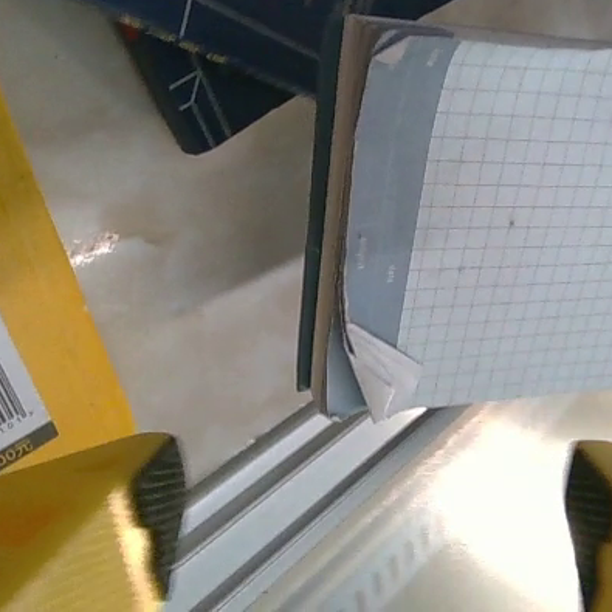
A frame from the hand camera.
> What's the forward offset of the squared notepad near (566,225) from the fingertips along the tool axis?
0.062 metres along the approach axis.
